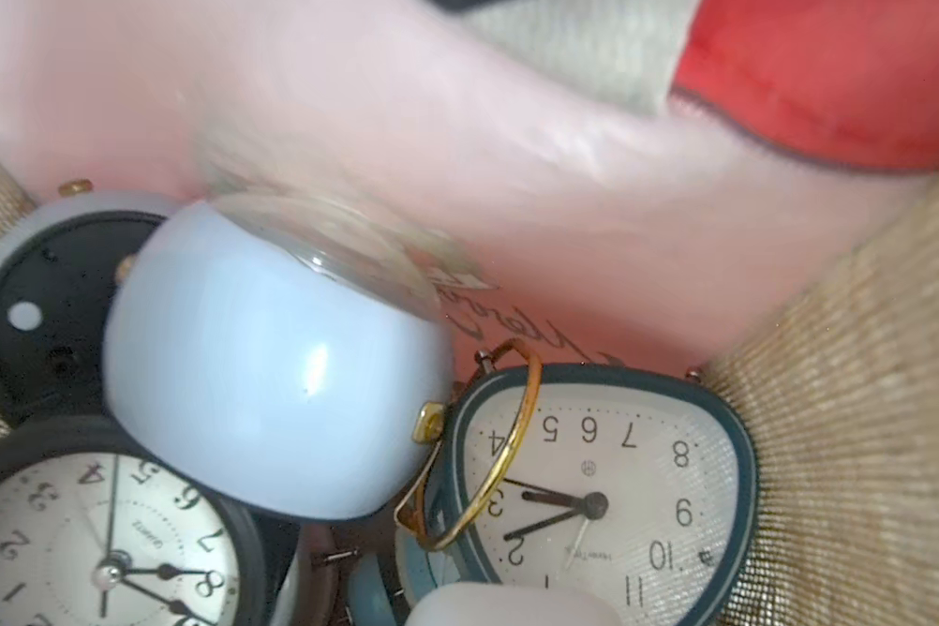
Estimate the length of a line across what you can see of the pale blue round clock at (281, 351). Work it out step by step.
Physical span: about 8.1 cm
Endpoints: (114, 296), (442, 405)
Apparent span = sqrt((442 - 114)^2 + (405 - 296)^2) = 346 px
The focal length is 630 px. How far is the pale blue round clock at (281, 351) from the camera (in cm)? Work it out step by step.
Depth = focal length * physical span / apparent span = 630 * 8.1 / 346 = 14.7 cm
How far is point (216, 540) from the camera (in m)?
0.16
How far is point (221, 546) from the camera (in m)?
0.16
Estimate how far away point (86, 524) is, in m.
0.16
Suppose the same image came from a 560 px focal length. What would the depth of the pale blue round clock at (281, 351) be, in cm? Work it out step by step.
Depth = focal length * physical span / apparent span = 560 * 8.1 / 346 = 13.1 cm
